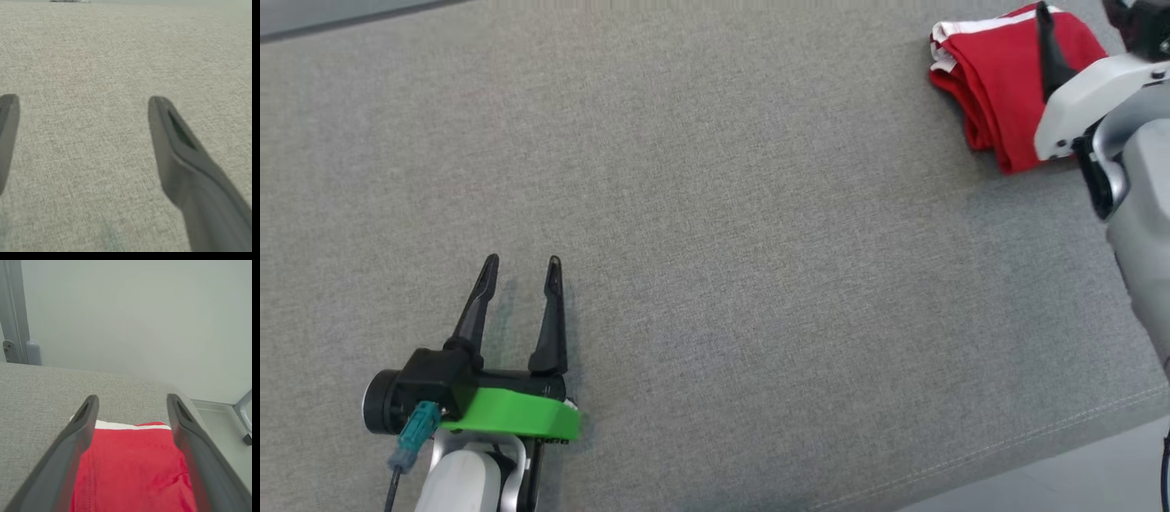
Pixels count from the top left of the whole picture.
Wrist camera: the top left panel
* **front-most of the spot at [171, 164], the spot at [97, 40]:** The spot at [171, 164].
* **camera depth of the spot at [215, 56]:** 291 millimetres.
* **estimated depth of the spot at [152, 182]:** 171 millimetres.
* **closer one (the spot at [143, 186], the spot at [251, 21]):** The spot at [143, 186].
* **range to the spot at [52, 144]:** 168 millimetres.
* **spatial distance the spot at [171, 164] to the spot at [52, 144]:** 96 millimetres.
